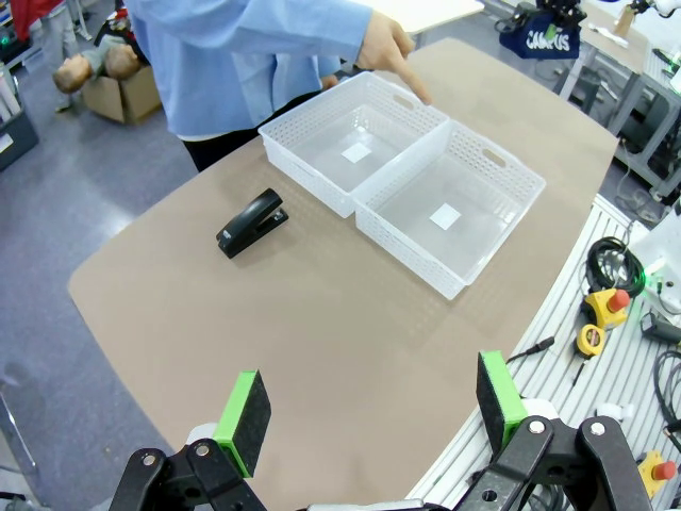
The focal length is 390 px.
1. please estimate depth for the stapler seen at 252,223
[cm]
Roughly 56.1 centimeters.
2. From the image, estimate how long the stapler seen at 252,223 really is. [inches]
Roughly 4.6 inches.
